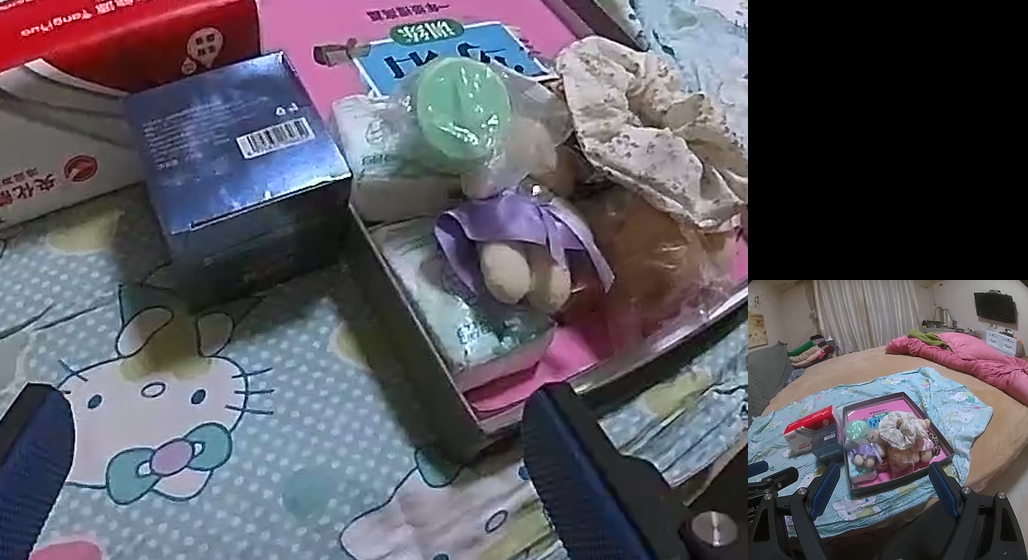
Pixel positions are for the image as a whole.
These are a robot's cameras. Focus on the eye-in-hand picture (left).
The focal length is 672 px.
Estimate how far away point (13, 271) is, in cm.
29.0
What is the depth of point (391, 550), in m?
0.23
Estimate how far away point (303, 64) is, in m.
0.37
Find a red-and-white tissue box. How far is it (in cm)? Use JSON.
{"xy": [48, 82], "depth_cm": 26.1}
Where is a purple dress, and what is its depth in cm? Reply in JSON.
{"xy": [512, 226], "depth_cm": 24.3}
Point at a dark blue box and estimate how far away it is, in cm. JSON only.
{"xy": [239, 174], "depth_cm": 25.2}
